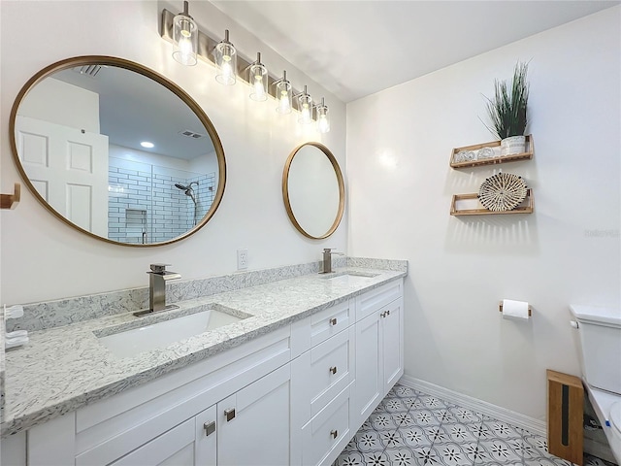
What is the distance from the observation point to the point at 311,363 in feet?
3.79

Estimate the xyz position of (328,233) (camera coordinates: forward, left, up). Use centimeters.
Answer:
(220, -15, 0)

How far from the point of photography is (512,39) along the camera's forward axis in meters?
1.66

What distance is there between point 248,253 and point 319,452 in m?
1.03

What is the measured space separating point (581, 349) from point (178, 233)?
83.9 inches

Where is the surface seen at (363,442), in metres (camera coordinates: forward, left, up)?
(1.54, -0.31, -1.21)

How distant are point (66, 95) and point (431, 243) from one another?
2142mm

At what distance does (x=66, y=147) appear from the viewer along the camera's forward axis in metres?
0.96

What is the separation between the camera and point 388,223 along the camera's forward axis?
2.19 meters

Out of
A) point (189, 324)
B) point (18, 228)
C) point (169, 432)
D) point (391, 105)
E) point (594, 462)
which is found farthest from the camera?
point (391, 105)

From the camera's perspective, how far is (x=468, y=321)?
1842 mm

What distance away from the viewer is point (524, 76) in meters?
1.63

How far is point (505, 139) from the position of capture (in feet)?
5.29

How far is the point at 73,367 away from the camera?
65 centimetres

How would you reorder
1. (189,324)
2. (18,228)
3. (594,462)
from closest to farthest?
(18,228)
(189,324)
(594,462)

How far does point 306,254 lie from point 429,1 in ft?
5.36

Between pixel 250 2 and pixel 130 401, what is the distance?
1.77 metres

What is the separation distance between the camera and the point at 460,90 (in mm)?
1873

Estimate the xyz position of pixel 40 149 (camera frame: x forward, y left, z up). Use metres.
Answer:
(0.91, 0.93, 0.29)

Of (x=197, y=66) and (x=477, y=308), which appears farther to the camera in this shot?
(x=477, y=308)

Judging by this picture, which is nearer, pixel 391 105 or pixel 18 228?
pixel 18 228

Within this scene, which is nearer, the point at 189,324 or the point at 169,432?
the point at 169,432

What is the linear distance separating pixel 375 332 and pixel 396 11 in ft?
6.04
